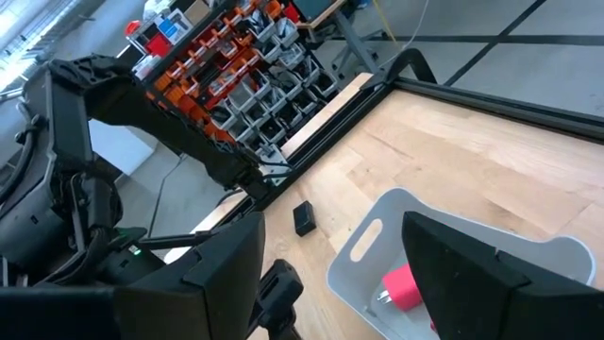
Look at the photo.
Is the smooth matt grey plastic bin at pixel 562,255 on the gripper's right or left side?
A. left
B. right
B.
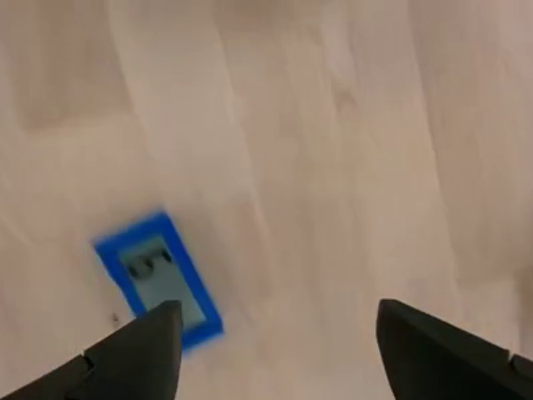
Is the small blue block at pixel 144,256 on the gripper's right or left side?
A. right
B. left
B.
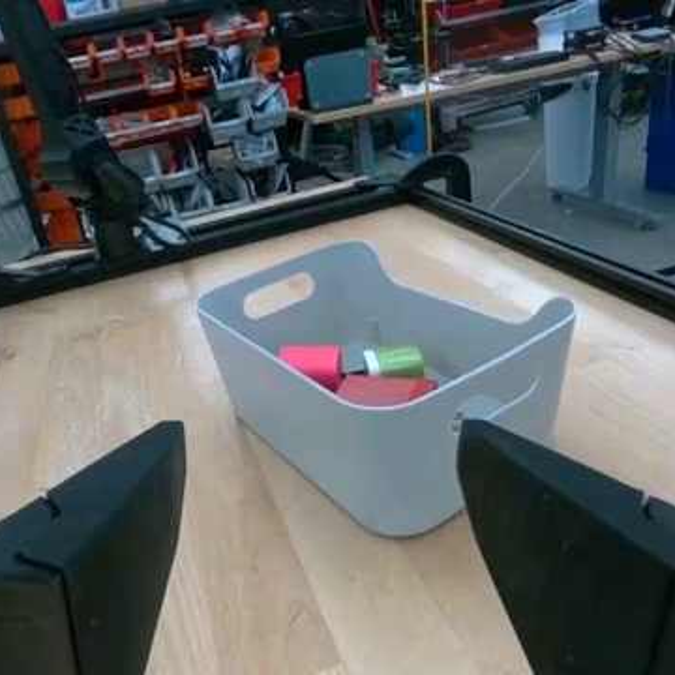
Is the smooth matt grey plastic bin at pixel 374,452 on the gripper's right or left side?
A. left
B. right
B.
